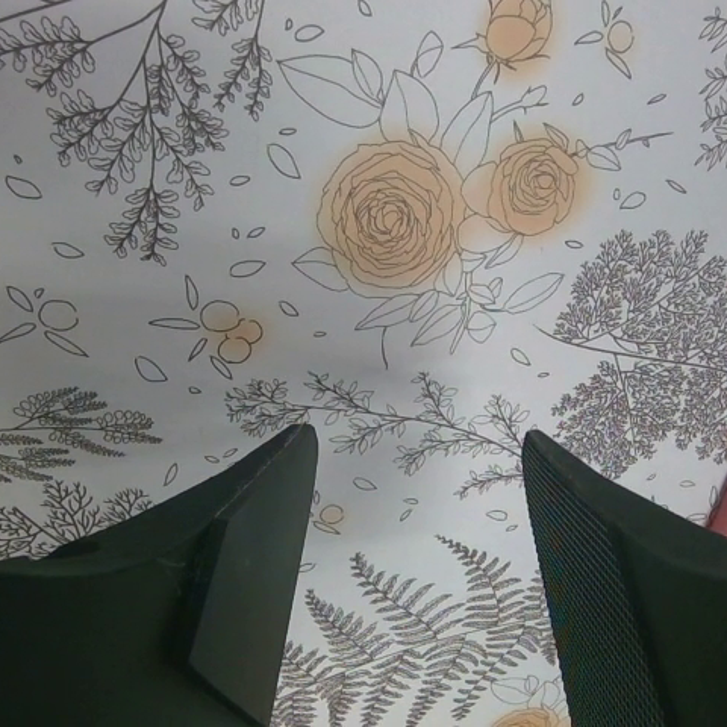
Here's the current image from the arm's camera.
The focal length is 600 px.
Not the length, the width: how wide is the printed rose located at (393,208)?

Approximately 4.0 cm

